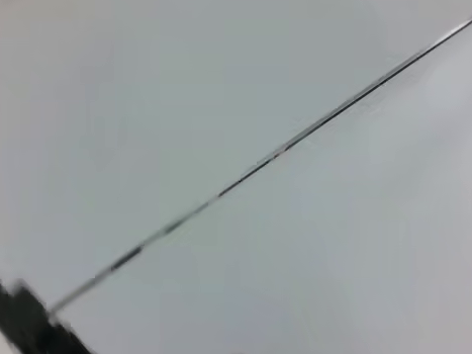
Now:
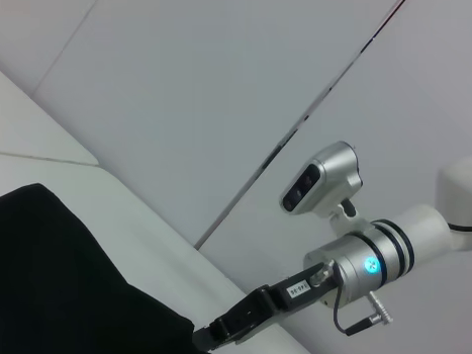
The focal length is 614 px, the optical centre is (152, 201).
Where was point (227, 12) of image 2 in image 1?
[124, 86]
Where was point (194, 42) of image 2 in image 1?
[79, 105]
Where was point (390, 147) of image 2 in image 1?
[255, 283]
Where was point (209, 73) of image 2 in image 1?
[86, 143]
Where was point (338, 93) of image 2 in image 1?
[216, 209]
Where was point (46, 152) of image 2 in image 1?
out of view
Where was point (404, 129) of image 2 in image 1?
[273, 269]
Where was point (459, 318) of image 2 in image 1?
out of view
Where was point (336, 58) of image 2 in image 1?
[223, 171]
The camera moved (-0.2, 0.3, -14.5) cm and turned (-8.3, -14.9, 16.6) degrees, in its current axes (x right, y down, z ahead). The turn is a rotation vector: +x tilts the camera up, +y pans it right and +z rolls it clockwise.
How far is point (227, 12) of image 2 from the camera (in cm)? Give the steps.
Same point in image 1: (124, 86)
Lens distortion: small
Corrected for the turn = (124, 86) rotated by (8.3, 14.9, -16.6) degrees = (238, -21)
Disparity in y = -21 - 12 = -33 px
Pixels from centre = -21 - 201 = -222 px
Depth = (focal length · move down - pixels from centre · move ahead) / disparity = (614 · 0.3 - (-222) · (-14.5)) / (-33) = (184.2 - 3219) / (-33) = -3034.8 / (-33) = 92.0 cm
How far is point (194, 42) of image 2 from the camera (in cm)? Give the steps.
Same point in image 1: (79, 105)
Lens distortion: small
Corrected for the turn = (79, 105) rotated by (8.3, 14.9, -16.6) degrees = (199, 15)
Disparity in y = 15 - 42 = -27 px
Pixels from centre = 15 - 201 = -186 px
Depth = (focal length · move down - pixels from centre · move ahead) / disparity = (614 · 0.3 - (-186) · (-14.5)) / (-27) = (184.2 - 2697) / (-27) = -2512.8 / (-27) = 93.1 cm
